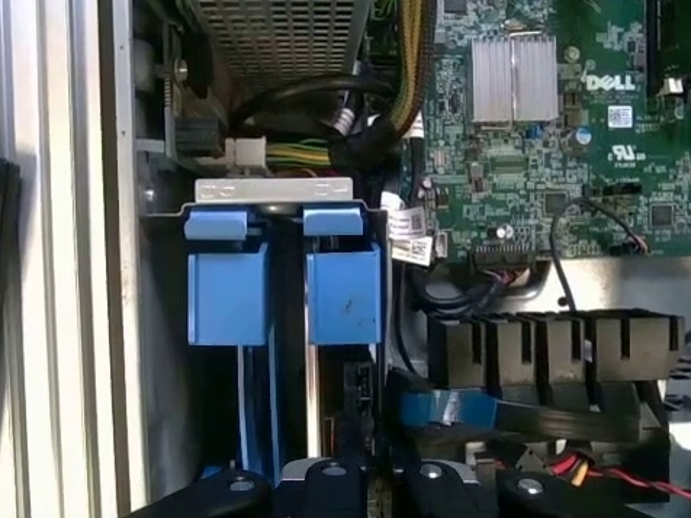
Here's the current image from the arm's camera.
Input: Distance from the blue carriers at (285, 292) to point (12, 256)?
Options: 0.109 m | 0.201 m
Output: 0.201 m
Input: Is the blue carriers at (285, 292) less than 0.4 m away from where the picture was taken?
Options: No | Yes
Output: Yes
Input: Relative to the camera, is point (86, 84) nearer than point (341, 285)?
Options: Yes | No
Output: No
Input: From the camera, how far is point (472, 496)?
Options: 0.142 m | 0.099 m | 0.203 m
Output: 0.099 m
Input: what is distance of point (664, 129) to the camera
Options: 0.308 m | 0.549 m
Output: 0.308 m
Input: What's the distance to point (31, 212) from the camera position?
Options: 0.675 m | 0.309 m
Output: 0.309 m
